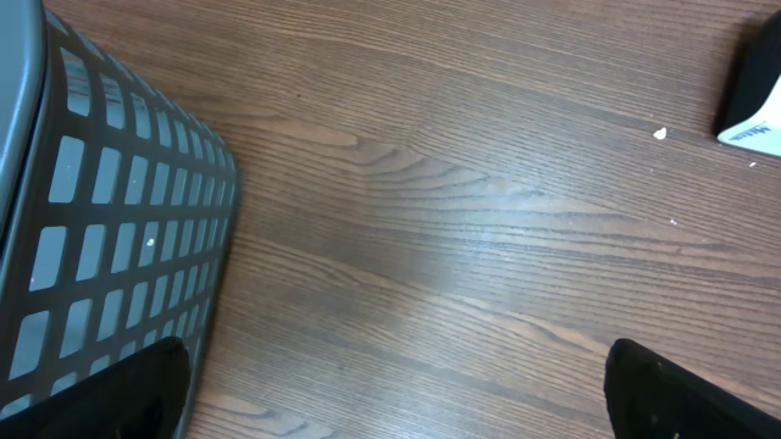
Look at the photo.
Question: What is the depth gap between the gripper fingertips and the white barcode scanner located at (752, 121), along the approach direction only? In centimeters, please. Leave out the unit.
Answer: 25.8

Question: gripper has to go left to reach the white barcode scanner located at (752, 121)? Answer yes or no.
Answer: No.

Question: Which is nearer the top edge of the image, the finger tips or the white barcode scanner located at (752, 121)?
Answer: The white barcode scanner located at (752, 121).

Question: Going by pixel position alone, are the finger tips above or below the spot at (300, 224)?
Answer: Below.

